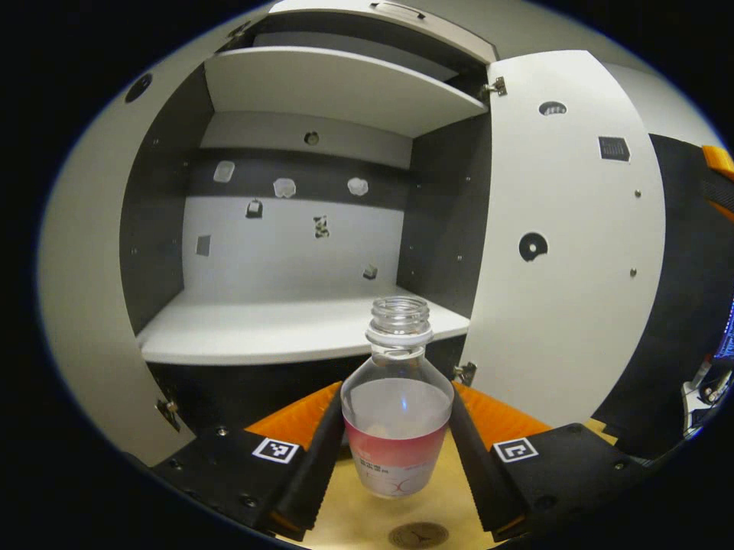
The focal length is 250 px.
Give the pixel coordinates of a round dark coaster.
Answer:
(419, 535)

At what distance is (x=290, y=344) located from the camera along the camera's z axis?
0.846 feet

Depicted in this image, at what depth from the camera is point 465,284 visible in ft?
1.231

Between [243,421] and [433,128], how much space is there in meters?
0.753

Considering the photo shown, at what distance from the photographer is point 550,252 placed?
0.745ft

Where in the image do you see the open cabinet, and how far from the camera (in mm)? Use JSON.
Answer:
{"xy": [290, 328], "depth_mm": 303}

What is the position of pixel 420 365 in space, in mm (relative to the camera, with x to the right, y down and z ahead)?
(25, 51, 110)

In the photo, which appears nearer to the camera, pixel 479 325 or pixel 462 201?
pixel 479 325

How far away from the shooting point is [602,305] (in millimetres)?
162

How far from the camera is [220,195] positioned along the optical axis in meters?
0.403

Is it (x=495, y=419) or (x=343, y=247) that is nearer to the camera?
(x=495, y=419)

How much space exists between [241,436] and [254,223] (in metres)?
0.459

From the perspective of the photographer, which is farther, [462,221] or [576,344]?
[462,221]

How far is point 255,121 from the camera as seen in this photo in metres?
0.380

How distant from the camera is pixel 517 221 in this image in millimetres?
271

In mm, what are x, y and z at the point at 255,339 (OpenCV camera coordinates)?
(-133, 84, 258)

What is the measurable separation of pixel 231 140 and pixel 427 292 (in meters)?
0.548

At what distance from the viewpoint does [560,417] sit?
0.177m

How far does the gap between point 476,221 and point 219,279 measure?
1.638 feet
